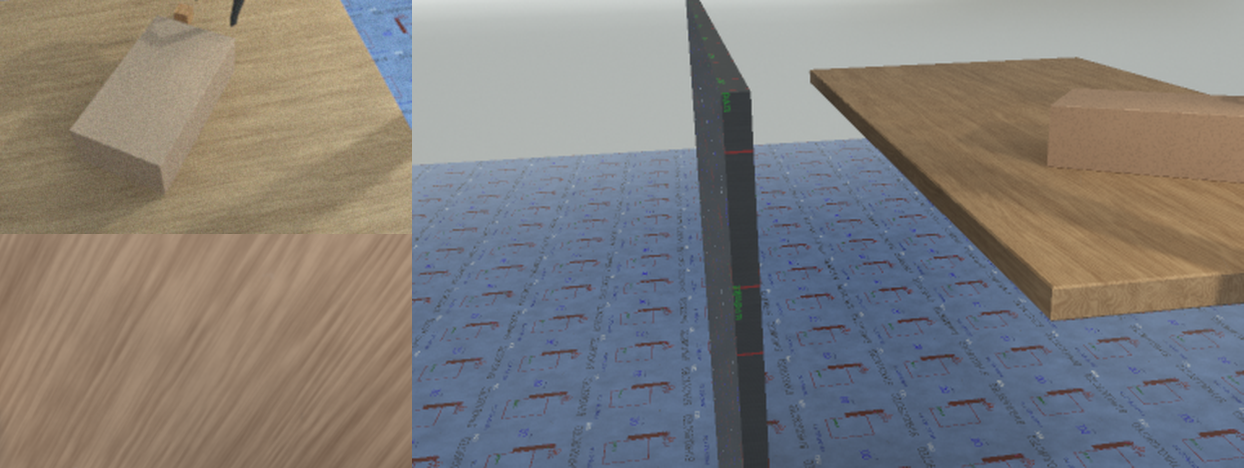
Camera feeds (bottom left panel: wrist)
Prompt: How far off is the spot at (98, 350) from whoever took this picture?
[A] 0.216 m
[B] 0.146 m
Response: B

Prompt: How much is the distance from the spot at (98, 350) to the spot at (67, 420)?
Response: 0.021 m

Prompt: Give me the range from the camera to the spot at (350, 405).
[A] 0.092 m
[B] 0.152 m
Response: B

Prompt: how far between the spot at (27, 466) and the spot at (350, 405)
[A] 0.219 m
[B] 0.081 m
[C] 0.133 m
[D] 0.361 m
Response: B

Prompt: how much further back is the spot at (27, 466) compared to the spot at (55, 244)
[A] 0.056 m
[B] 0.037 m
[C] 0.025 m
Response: C

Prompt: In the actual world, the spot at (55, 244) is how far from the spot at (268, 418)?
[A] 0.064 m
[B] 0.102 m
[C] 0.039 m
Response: A

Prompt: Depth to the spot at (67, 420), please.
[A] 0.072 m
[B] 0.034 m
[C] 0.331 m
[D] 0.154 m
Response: D

